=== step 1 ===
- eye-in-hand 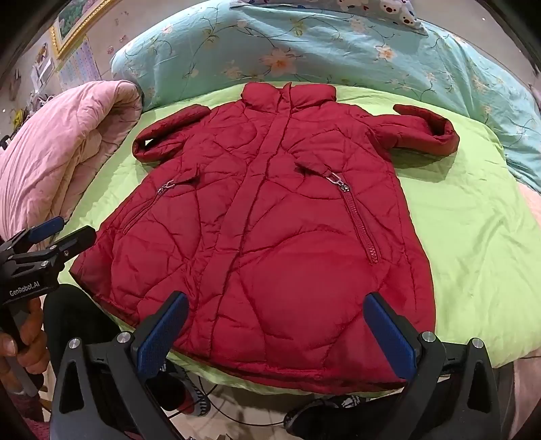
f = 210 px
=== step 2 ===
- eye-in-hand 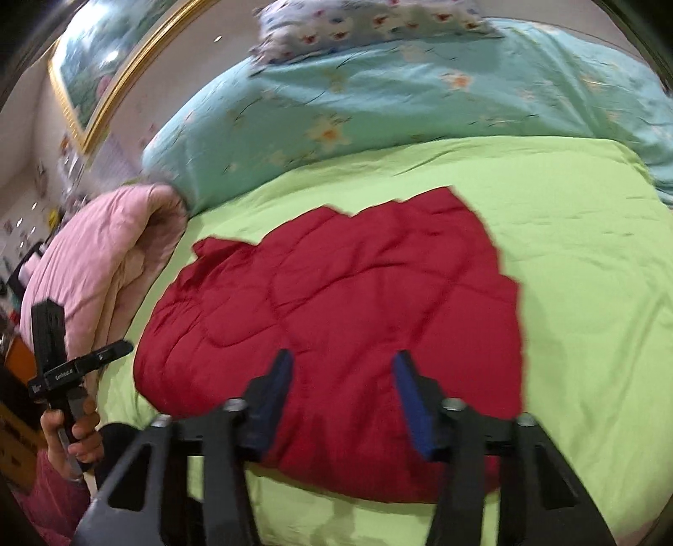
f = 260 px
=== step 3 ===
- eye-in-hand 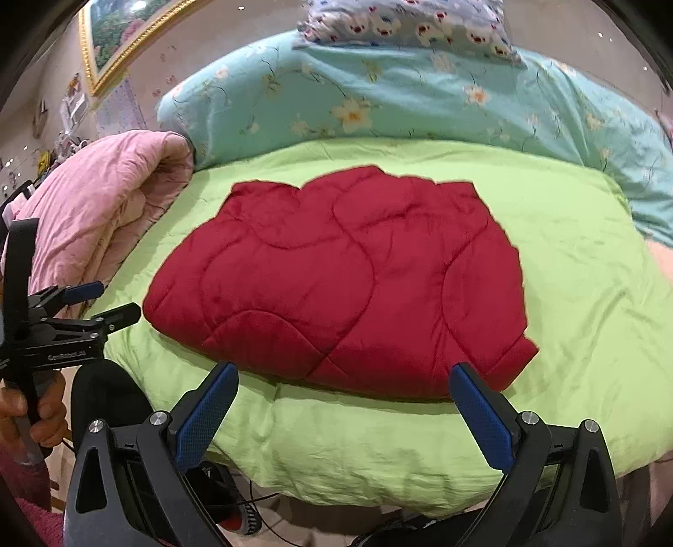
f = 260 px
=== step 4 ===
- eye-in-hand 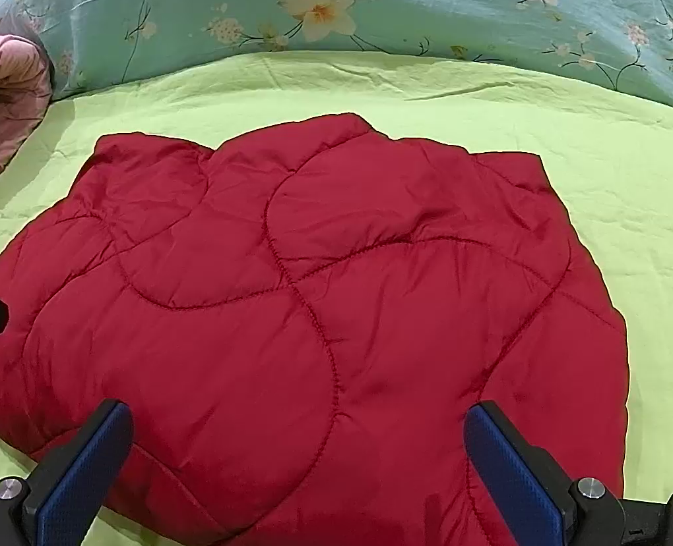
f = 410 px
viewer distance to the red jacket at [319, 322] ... 186 mm.
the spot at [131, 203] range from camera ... 273 mm.
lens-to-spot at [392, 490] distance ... 145 mm.
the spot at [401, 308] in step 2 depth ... 189 mm.
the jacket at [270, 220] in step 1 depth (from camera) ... 250 mm.
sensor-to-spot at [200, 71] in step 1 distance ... 500 mm.
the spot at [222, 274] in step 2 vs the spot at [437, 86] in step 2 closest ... The spot at [222, 274] in step 2.
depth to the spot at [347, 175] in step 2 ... 541 mm.
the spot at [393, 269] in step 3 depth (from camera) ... 227 mm.
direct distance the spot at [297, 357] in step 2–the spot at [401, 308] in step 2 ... 85 mm.
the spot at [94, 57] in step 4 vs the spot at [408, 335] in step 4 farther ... The spot at [94, 57] in step 4.
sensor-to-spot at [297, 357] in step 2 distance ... 187 mm.
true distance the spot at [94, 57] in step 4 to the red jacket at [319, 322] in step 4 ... 695 mm.
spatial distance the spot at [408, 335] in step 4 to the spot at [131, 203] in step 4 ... 220 mm.
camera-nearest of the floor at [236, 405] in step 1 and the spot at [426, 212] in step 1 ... The spot at [426, 212] in step 1.
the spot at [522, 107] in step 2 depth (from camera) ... 344 mm.
